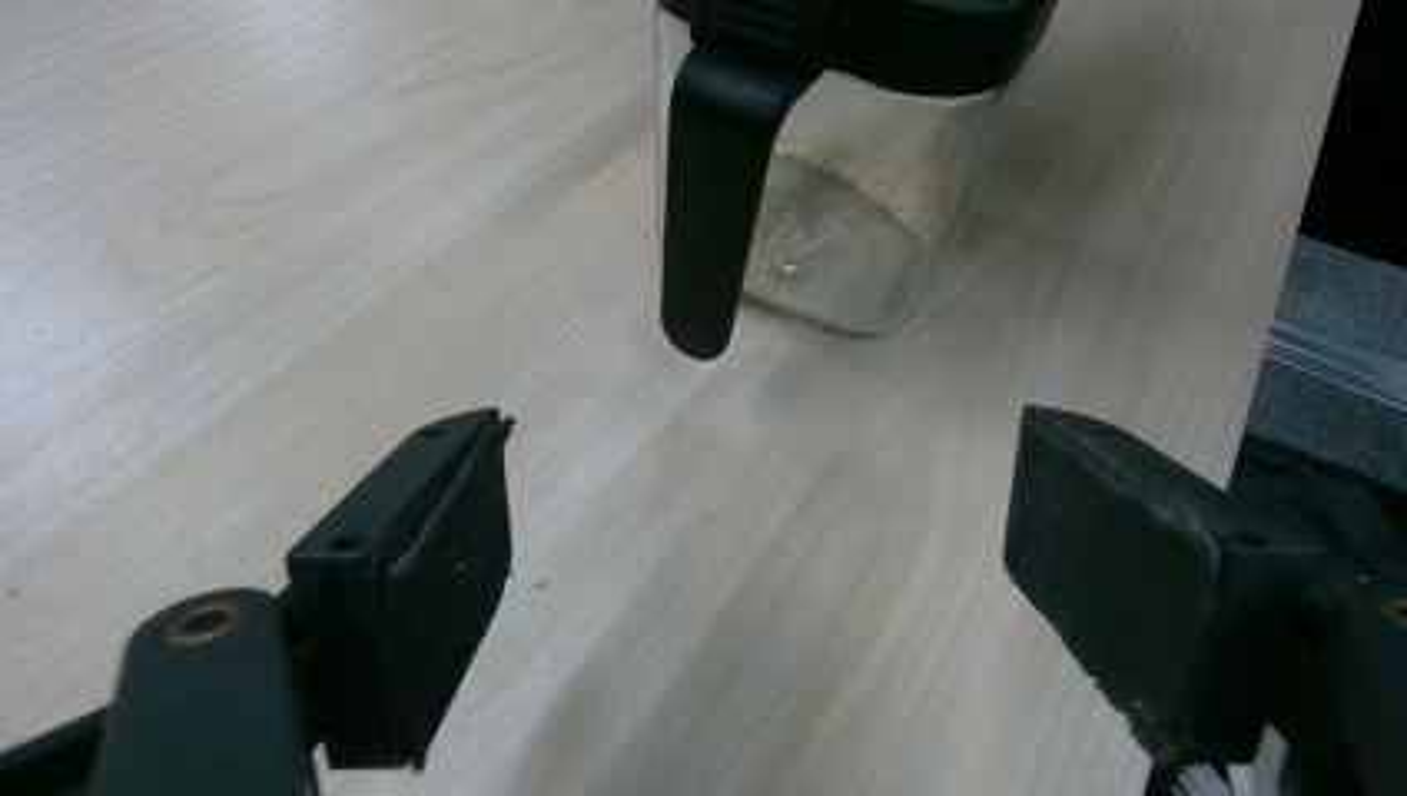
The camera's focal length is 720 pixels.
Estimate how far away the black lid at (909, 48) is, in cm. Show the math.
Actual size ≈ 3.2 cm
Edges: (841, 48), (1030, 48)
Apparent size = 1030 − 841 = 189 px
Distance = focal length × actual size / apparent size = 720 × 3.2 / 189 = 12.2 cm
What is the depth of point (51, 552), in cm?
13.8
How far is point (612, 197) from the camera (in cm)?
20.8
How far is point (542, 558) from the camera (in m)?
0.142
